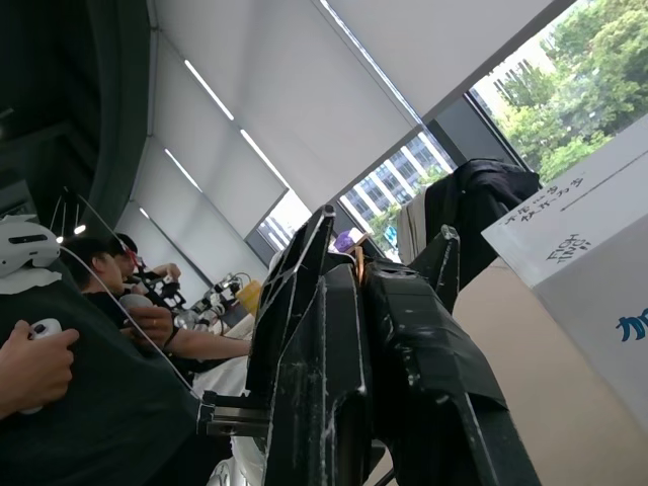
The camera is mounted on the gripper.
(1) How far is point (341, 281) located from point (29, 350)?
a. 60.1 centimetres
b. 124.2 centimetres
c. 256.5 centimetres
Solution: a. 60.1 centimetres
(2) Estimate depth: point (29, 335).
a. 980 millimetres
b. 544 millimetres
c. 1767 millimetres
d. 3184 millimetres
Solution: b. 544 millimetres
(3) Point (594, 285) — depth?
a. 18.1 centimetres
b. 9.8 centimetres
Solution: a. 18.1 centimetres
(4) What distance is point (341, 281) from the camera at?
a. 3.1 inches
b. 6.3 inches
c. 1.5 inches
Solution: a. 3.1 inches
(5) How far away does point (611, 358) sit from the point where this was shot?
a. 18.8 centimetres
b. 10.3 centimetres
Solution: a. 18.8 centimetres
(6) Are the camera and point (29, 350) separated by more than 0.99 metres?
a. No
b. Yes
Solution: a. No
